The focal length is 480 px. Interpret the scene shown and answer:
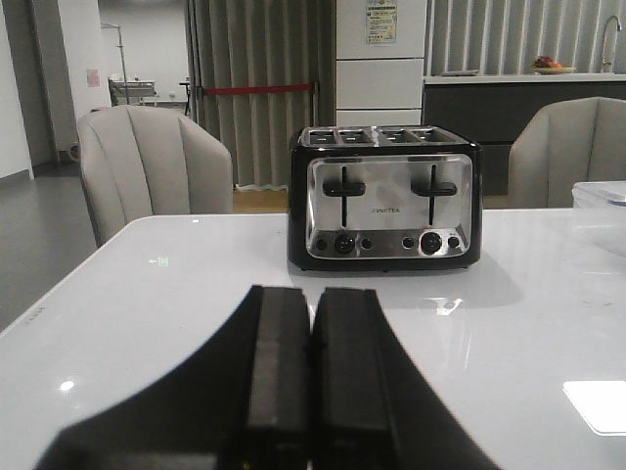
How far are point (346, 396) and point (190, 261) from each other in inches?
25.80

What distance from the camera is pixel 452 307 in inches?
21.90

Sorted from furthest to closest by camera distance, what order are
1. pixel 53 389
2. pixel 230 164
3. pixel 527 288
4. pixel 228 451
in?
1. pixel 230 164
2. pixel 527 288
3. pixel 53 389
4. pixel 228 451

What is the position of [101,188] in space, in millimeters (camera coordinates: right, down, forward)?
(-577, -72, 1318)

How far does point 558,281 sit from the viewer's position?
615 millimetres

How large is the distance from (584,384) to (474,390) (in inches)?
3.80

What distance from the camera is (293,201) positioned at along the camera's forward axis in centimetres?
62.1

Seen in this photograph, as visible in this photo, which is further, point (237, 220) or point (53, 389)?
point (237, 220)

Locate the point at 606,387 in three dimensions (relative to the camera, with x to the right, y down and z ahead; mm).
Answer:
(252, 148, 419)

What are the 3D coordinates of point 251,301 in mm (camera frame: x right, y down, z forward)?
(-14, 19, 106)

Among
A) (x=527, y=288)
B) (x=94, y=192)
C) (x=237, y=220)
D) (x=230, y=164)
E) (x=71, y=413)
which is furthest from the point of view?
(x=230, y=164)

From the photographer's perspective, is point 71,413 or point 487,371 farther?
point 487,371

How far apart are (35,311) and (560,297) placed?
618 millimetres

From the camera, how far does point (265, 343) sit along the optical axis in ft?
0.299

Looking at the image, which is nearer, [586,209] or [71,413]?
[71,413]

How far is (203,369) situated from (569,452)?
1.207 feet

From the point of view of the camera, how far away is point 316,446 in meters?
0.072

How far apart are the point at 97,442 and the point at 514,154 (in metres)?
1.650

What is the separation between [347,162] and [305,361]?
52.7 centimetres

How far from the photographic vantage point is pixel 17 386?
437mm

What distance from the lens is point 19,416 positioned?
1.309ft

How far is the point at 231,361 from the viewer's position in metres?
0.083

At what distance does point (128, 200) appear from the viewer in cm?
141.6
